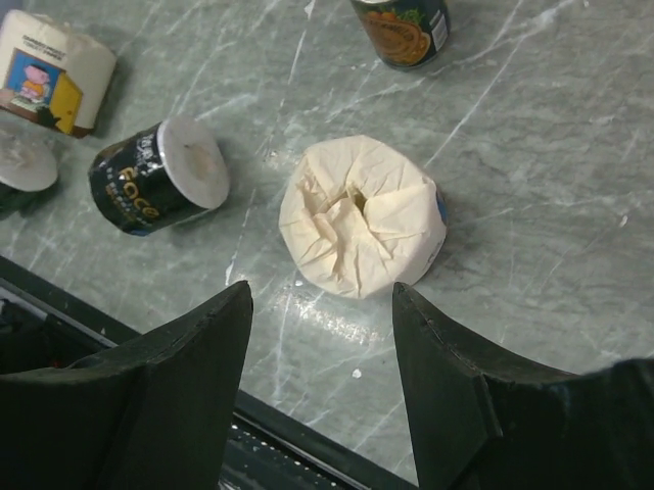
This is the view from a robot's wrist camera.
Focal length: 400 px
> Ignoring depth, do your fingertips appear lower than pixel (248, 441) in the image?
no
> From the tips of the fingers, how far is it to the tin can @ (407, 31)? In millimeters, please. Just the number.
264
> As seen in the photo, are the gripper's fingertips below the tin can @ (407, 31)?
yes
